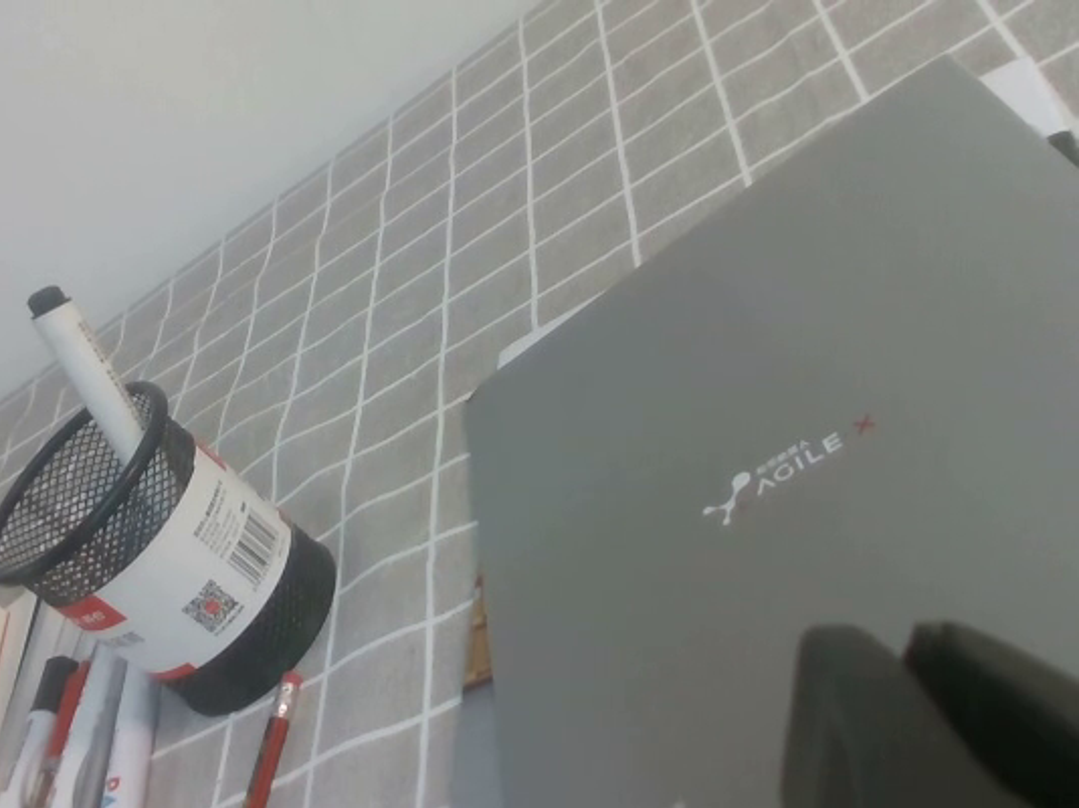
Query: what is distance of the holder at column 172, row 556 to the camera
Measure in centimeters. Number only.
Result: 39.3
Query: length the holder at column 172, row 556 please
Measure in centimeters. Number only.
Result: 11.8
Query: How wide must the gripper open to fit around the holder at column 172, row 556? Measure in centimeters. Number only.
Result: 7.0
